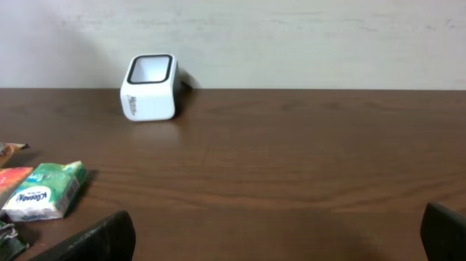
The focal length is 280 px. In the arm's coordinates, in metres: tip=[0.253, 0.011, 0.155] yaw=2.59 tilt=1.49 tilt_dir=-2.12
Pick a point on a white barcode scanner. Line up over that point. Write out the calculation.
White barcode scanner: pixel (149, 89)
Going straight down, the gripper lands: below the picture
Error right in the picture ~ -0.209 m
Error up in the picture ~ 0.375 m
Picture right, in the arm's axes = (cos(yaw), sin(yaw)) = (cos(2.59), sin(2.59)) = (-0.852, 0.524)
Picture up, in the arm's axes = (-sin(yaw), cos(yaw)) = (-0.524, -0.852)
Move = error right * picture right + error up * picture up = -0.209 * (-0.852, 0.524) + 0.375 * (-0.524, -0.852) = (-0.018, -0.429) m
Goal = tip + move = (0.253, 0.011) + (-0.018, -0.429) = (0.235, -0.418) m
Distance to move = sqrt((-0.018)**2 + (-0.429)**2) = 0.429 m
Lined up already (within 0.02 m)? 0.429 >= 0.02, so no
